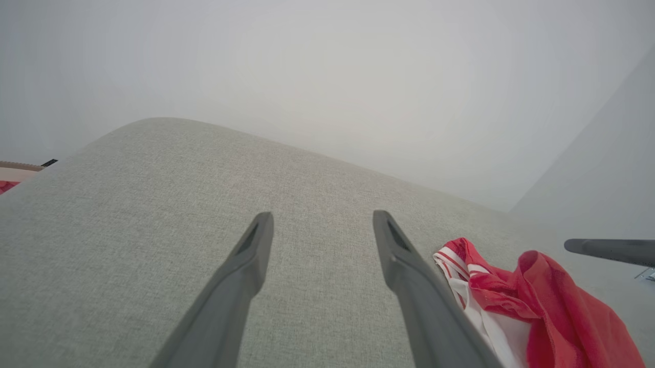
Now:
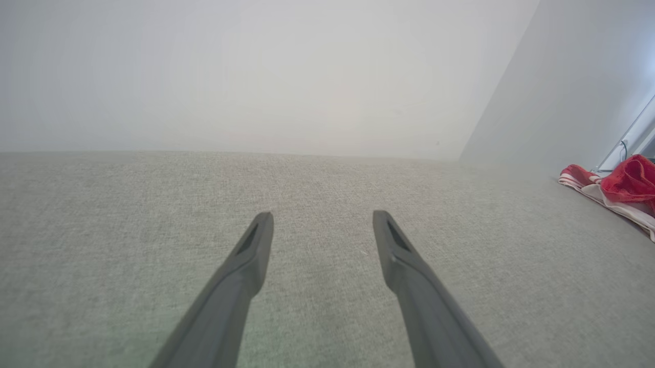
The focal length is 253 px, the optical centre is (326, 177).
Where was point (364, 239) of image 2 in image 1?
[425, 218]
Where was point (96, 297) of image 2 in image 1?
[316, 198]
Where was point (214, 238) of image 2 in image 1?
[356, 193]
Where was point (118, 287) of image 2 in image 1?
[323, 197]
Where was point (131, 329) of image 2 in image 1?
[331, 212]
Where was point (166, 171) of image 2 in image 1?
[327, 157]
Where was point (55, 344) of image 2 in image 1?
[306, 207]
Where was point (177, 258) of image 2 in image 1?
[342, 195]
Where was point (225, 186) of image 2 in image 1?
[357, 173]
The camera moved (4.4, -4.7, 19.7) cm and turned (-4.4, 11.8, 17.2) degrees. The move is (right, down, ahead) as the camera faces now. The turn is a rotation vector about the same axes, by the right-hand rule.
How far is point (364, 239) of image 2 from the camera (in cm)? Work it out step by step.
Same point in image 1: (425, 218)
Lens distortion: small
Without the rotation = (425, 218) rotated by (4.4, -11.8, -17.2) degrees = (373, 175)
Disparity in y = 175 - 239 = -64 px
Pixels from centre = 175 - 177 = -2 px
Depth = (focal length × move down - pixels from centre × move ahead) / disparity = (253 × (-4.7) - (-2) × 19.7) / (-64) = (-1189.1 - (-39.4)) / (-64) = -1149.7 / (-64) = 18.0 cm
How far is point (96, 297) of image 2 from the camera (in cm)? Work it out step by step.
Same point in image 1: (316, 198)
Lens distortion: too large to triangulate
Estimated depth ≈ 12.5 cm
